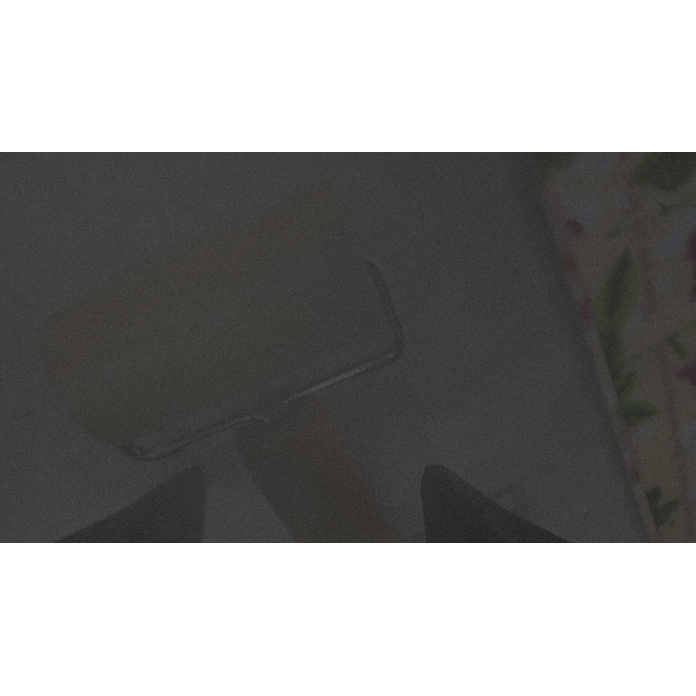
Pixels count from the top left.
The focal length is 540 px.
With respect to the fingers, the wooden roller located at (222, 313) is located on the left.
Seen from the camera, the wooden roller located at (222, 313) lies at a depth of 9.6 centimetres.
